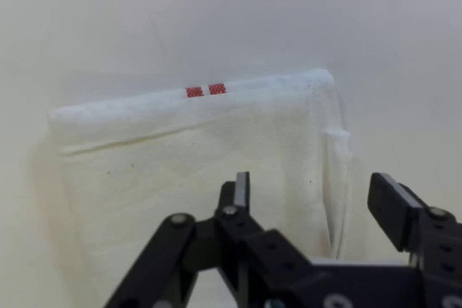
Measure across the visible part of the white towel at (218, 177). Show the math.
True size ≈ 18.2 cm
Endpoints: (72, 206), (349, 152)
Size in the image = sqrt((349 - 72)^2 + (206 - 152)^2) = 282 px
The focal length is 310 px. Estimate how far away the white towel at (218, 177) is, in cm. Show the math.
Depth = focal length * true size / size in the image = 310 * 18.2 / 282 = 20.0 cm
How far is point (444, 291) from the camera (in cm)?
7.9
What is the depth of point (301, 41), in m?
0.193
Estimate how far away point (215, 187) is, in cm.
20.5
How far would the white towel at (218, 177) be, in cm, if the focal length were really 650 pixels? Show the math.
Depth = focal length * true size / size in the image = 650 * 18.2 / 282 = 42.0 cm
